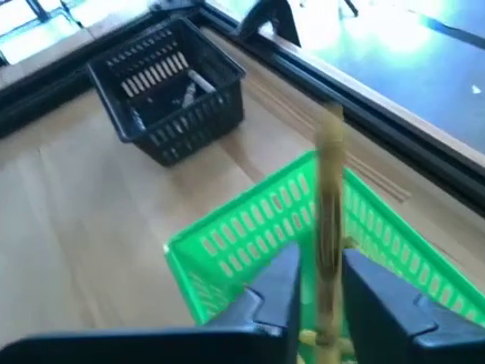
> How far does the green basket located at (218, 253) sit from the gripper fingertips?
My estimate: 129 mm.
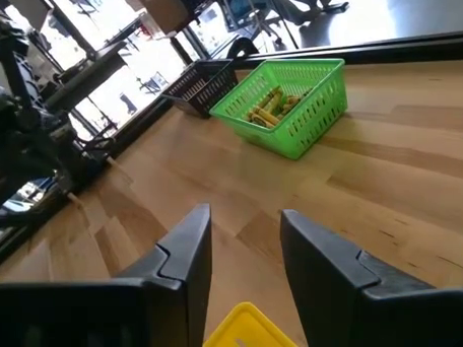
> How far does the green bin located at (302, 74) sit from the gripper fingertips?
My estimate: 335 mm.
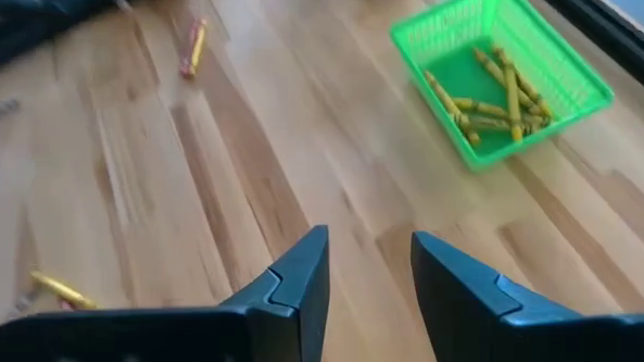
> How far does the green basket located at (488, 15) sit from the gripper fingertips?
My estimate: 309 mm.
